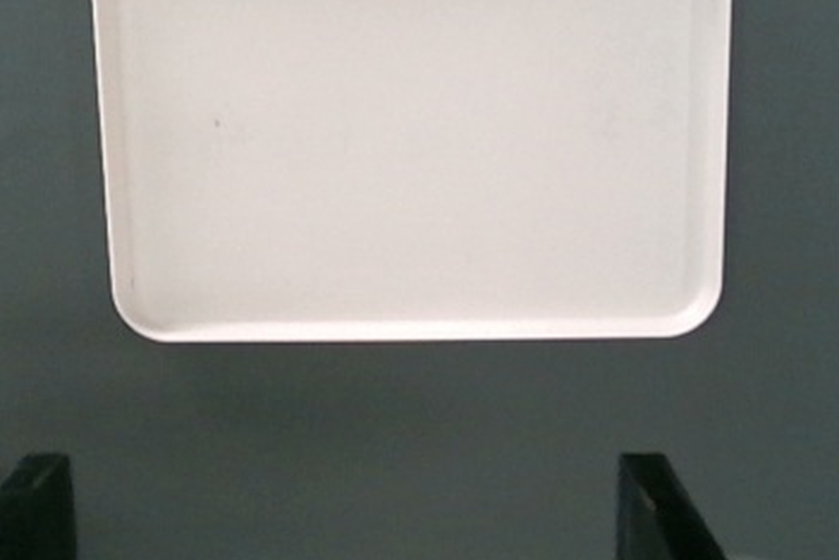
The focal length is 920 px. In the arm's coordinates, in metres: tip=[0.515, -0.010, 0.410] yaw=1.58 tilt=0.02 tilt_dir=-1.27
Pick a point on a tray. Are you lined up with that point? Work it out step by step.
Tray: pixel (412, 118)
Where the gripper would land: (394, 149)
Offset right in the image ≈ 0.011 m
Offset up in the image ≈ 0.018 m
Image right, in the arm's axes = (cos(yaw), sin(yaw)) = (cos(1.58), sin(1.58)) = (-0.009, 1.000)
Image up, in the arm's axes = (-sin(yaw), cos(yaw)) = (-1.000, -0.009)
Move = offset right * image right + offset up * image up = 0.011 * (-0.009, 1.000) + 0.018 * (-1.000, -0.009) = (-0.018, 0.011) m
Target = tip + move = (0.515, -0.010) + (-0.018, 0.011) = (0.497, 0.001) m
Length of the move = sqrt((-0.018)^2 + 0.011^2) = 0.021 m
Lined up (within 0.02 m)? 0.021 >= 0.02, so no
